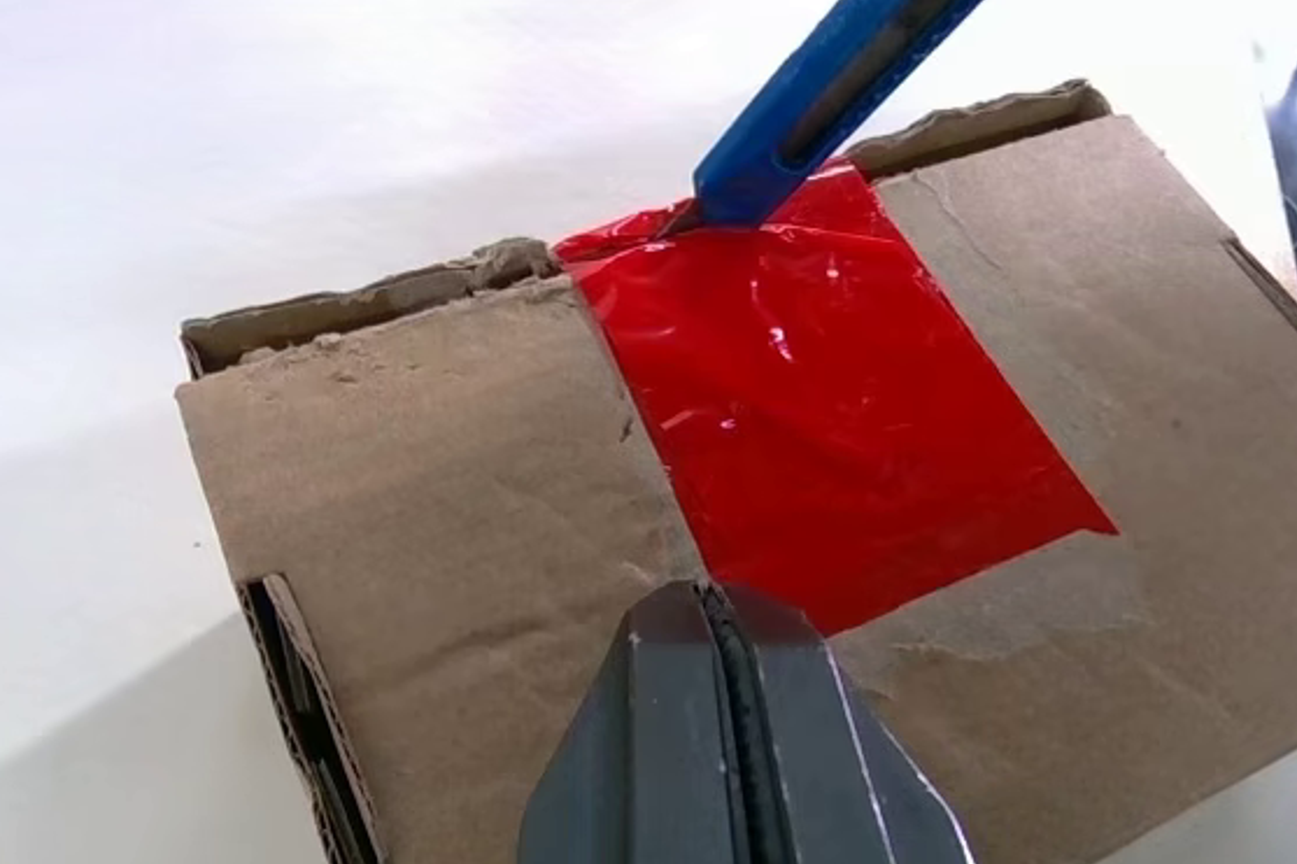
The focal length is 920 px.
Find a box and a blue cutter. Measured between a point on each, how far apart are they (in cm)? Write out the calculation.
Box: pixel (988, 713), depth ≈ 10.5 cm
Blue cutter: pixel (825, 96), depth ≈ 11.1 cm
Difference in the image plane ≈ 7.7 cm
Depth difference = 11.1 − 10.5 = 0.6 cm
Distance = √(difference in the image plane² + depth difference²) = √(7.7² + 0.6²) = 7.7 cm
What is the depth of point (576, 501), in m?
0.113
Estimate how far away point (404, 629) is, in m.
0.103
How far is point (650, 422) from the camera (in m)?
0.118
